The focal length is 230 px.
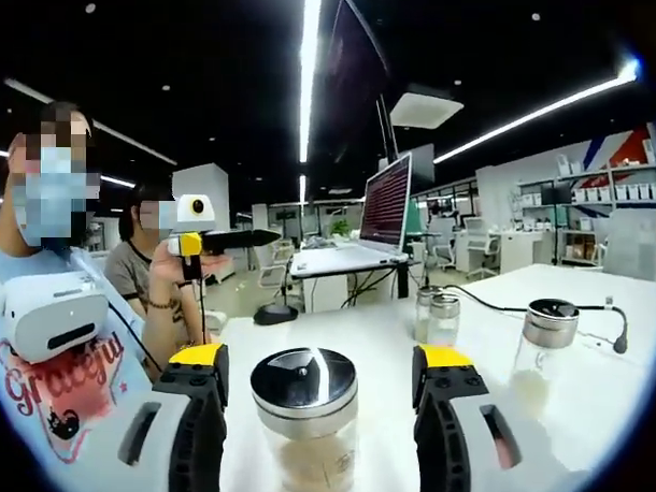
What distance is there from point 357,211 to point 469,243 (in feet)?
8.787

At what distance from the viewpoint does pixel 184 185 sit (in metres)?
3.630

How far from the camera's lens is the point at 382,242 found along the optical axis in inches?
23.32

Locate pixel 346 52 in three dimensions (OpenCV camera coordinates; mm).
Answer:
(57, -534, 452)

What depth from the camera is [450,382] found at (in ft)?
0.210

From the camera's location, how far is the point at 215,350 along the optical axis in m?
0.093

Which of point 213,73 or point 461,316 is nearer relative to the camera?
point 461,316

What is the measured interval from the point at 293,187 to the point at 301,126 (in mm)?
2372

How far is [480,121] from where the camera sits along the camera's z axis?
109.49 inches

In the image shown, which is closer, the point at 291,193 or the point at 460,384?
the point at 460,384

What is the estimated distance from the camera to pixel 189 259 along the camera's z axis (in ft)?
1.042

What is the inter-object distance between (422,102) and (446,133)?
152.1cm

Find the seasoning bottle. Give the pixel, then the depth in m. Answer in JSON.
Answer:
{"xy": [305, 423], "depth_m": 0.076}

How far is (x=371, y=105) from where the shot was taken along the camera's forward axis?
0.480m

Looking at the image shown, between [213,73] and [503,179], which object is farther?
[503,179]

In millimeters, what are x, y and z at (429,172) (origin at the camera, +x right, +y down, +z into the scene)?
(820, -590, 1629)

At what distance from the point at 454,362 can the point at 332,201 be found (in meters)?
5.247

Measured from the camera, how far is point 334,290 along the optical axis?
1.981 meters
